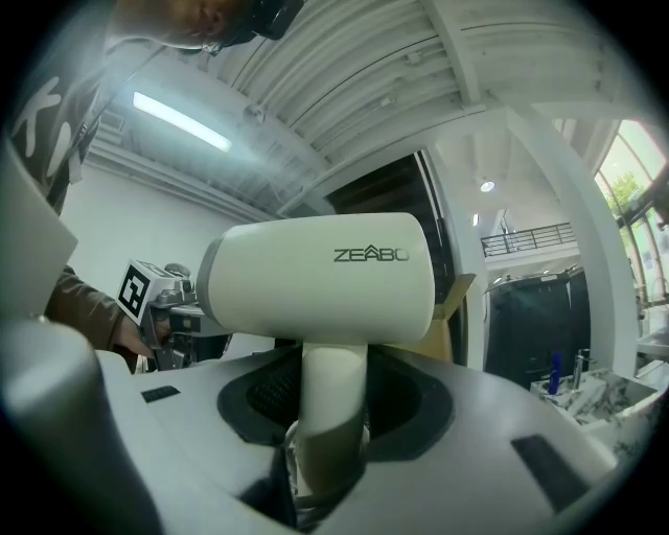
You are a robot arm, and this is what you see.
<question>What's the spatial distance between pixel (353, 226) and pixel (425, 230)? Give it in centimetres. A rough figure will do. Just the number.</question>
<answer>233</answer>
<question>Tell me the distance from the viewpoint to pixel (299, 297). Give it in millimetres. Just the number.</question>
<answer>75</answer>
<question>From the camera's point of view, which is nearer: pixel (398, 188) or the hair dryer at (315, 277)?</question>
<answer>hair dryer at (315, 277)</answer>
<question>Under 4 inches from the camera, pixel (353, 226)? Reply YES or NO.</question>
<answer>YES.</answer>
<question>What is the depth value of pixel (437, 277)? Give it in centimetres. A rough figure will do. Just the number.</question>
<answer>234</answer>
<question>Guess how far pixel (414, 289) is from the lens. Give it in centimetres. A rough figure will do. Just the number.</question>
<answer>7</answer>
